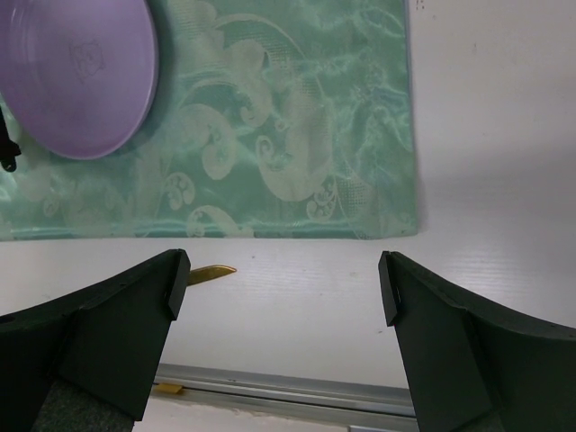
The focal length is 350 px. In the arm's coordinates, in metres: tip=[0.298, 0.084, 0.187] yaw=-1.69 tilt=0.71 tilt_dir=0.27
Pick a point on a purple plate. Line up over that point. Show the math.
Purple plate: pixel (78, 58)
Where the gripper would land: (351, 194)
Gap right in the picture: about -0.275 m
Gap up in the picture: about 0.126 m
Picture right, in the arm's axes = (cos(yaw), sin(yaw)) = (cos(-1.69), sin(-1.69)) = (-0.119, -0.993)
Picture up, in the arm's axes = (-sin(yaw), cos(yaw)) = (0.993, -0.119)
Move = gap right * picture right + gap up * picture up = -0.275 * (-0.119, -0.993) + 0.126 * (0.993, -0.119) = (0.158, 0.258) m
New position = tip + move = (0.298, 0.084) + (0.158, 0.258) = (0.456, 0.342) m
Length of the move = sqrt(0.158^2 + 0.258^2) = 0.303 m
Lined up already (within 0.02 m)? 0.303 >= 0.02, so no
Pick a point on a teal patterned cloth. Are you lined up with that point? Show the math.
Teal patterned cloth: pixel (274, 134)
Where the gripper would land: (351, 194)
Gap right in the picture: about -0.069 m
Gap up in the picture: about 0.051 m
Picture right, in the arm's axes = (cos(yaw), sin(yaw)) = (cos(-1.69), sin(-1.69)) = (-0.119, -0.993)
Picture up, in the arm's axes = (-sin(yaw), cos(yaw)) = (0.993, -0.119)
Move = gap right * picture right + gap up * picture up = -0.069 * (-0.119, -0.993) + 0.051 * (0.993, -0.119) = (0.059, 0.062) m
New position = tip + move = (0.298, 0.084) + (0.059, 0.062) = (0.357, 0.146) m
Length of the move = sqrt(0.059^2 + 0.062^2) = 0.086 m
Lined up (within 0.02 m)? 0.086 >= 0.02, so no
